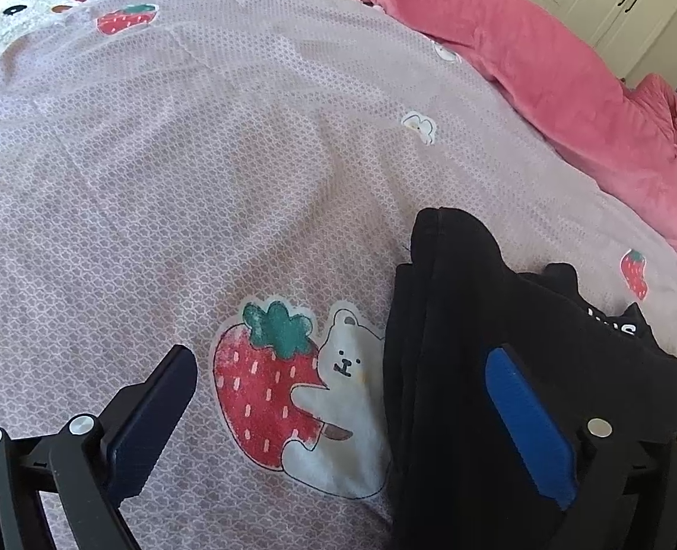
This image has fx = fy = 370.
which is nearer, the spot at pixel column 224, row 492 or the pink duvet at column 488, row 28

the spot at pixel column 224, row 492

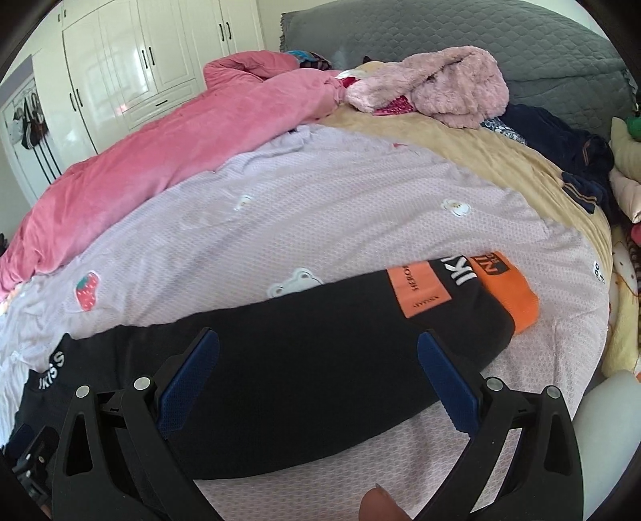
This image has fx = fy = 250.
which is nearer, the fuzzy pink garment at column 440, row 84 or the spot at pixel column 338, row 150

the spot at pixel column 338, row 150

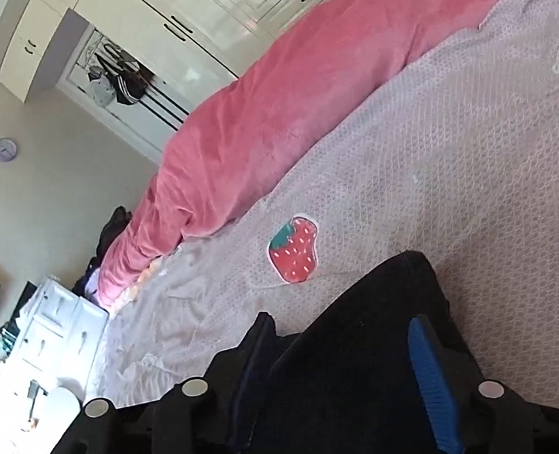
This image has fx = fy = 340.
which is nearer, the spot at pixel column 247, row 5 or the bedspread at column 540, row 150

the bedspread at column 540, row 150

